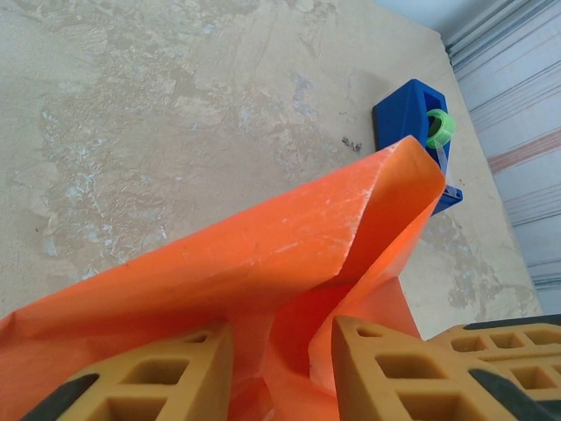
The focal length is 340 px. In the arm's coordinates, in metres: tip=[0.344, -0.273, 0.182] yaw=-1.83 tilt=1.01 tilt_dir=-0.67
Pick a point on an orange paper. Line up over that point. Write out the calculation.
Orange paper: pixel (318, 253)
Where the gripper would land: (142, 349)
Error right in the image ≈ -0.014 m (measured in the arm's xy plane; from this camera angle, the point appears right of the landing spot)
Error up in the image ≈ 0.012 m
Image right, in the arm's axes = (cos(yaw), sin(yaw)) = (cos(-1.83), sin(-1.83)) = (-0.256, -0.967)
Image up, in the arm's axes = (-sin(yaw), cos(yaw)) = (0.967, -0.256)
Move = error right × image right + error up × image up = -0.014 × (-0.256, -0.967) + 0.012 × (0.967, -0.256) = (0.015, 0.010) m
Target = tip + move = (0.344, -0.273) + (0.015, 0.010) = (0.359, -0.263) m
Length of the move = √(0.015² + 0.010²) = 0.018 m
Lined up already (within 0.02 m)? 0.018 < 0.02, so yes
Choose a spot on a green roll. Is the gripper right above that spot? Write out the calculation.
Green roll: pixel (443, 124)
Where the gripper would land: (142, 349)
Error right in the image ≈ 0.259 m
Error up in the image ≈ 0.232 m
Image right, in the arm's axes = (cos(yaw), sin(yaw)) = (cos(-1.83), sin(-1.83)) = (-0.256, -0.967)
Image up, in the arm's axes = (-sin(yaw), cos(yaw)) = (0.967, -0.256)
Move = error right × image right + error up × image up = 0.259 × (-0.256, -0.967) + 0.232 × (0.967, -0.256) = (0.158, -0.310) m
Target = tip + move = (0.344, -0.273) + (0.158, -0.310) = (0.502, -0.583) m
Length of the move = √(0.158² + (-0.310)²) = 0.348 m
Lined up (within 0.02 m)? 0.348 ≥ 0.02, so no
